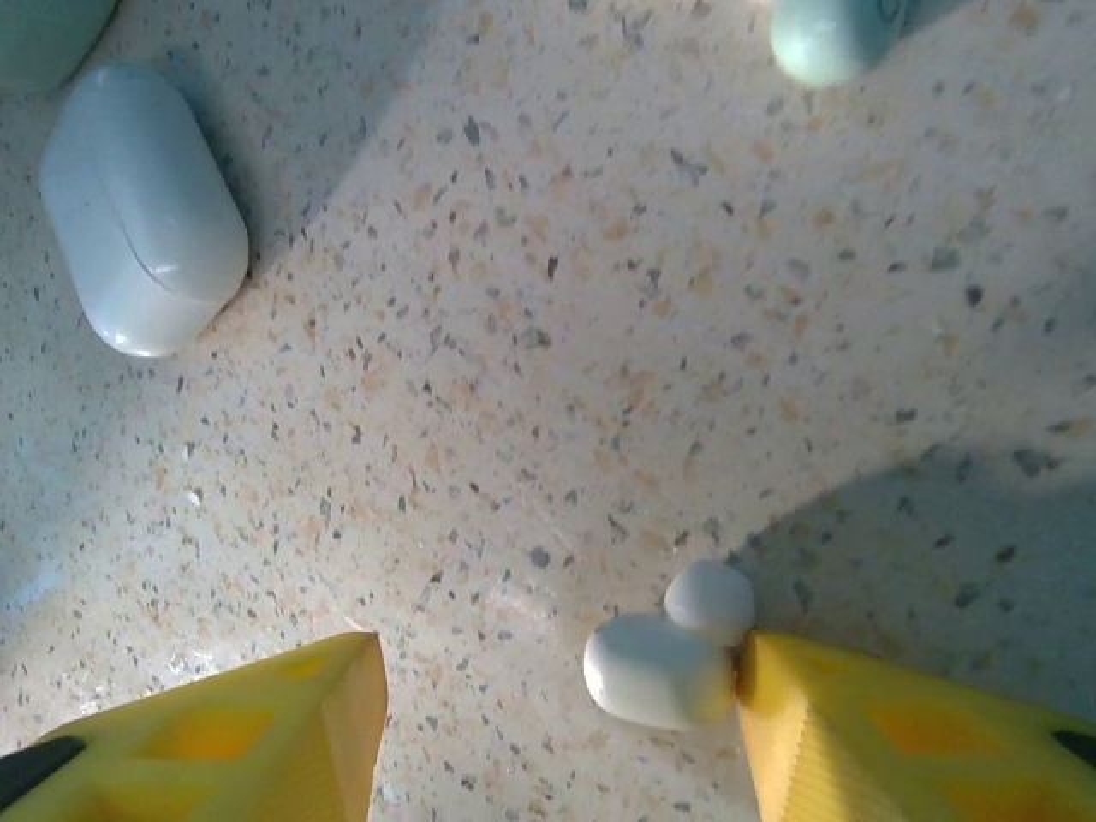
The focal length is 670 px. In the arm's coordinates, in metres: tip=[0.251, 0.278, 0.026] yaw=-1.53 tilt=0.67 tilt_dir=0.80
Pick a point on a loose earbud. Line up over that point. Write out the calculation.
Loose earbud: at (660, 668)
Spot straight below the gripper: (584, 650)
Offset right in the picture ≈ 0.012 m
Offset up in the picture ≈ 0.000 m
Picture right, in the arm's axes = (cos(yaw), sin(yaw)) = (cos(-1.53), sin(-1.53)) = (0.041, -0.999)
Picture up, in the arm's axes = (-sin(yaw), cos(yaw)) = (0.999, 0.041)
Move = offset right · picture right + offset up · picture up = 0.012 · (0.041, -0.999) + 0.000 · (0.999, 0.041) = (0.000, -0.012) m
Target = tip + move = (0.251, 0.278) + (0.000, -0.012) = (0.251, 0.266) m
Distance to move = √(0.000² + (-0.012)²) = 0.012 m
Lined up before the move (within 0.02 m)? 0.012 < 0.02, so yes
